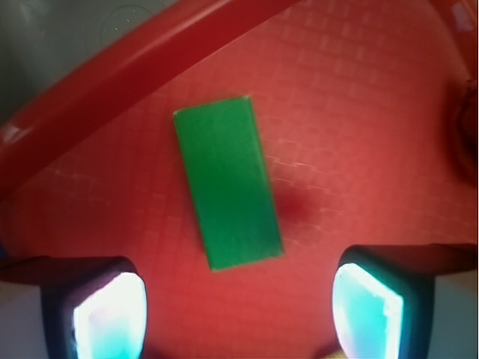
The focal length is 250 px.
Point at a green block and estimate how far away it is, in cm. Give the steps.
Location: (228, 180)
Edges: (210, 103), (247, 264)
Apparent span = sqrt((247 - 210)^2 + (264 - 103)^2) = 165 px
True span: about 6.1 cm
Distance = focal length * true span / apparent span = 250 * 6.1 / 165 = 9.2 cm
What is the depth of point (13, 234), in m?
0.10
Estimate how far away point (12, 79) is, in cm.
10.3
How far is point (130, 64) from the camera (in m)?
0.09
